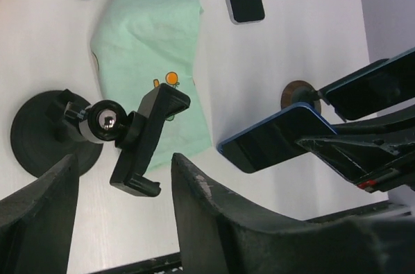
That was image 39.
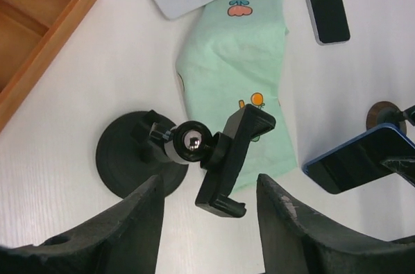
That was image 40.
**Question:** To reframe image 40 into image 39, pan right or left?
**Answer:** right

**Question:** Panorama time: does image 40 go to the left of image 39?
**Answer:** yes

